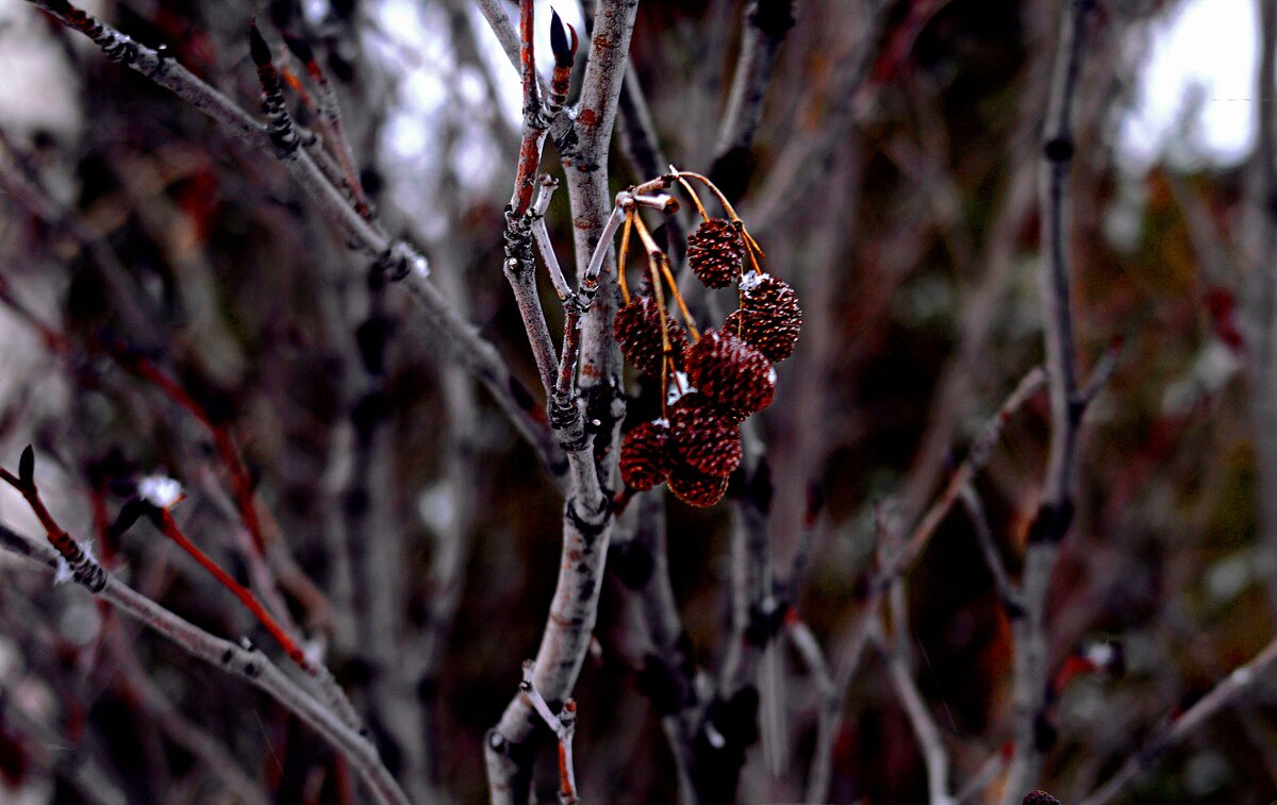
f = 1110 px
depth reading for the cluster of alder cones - 16 cm.
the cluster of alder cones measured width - 2 cm.
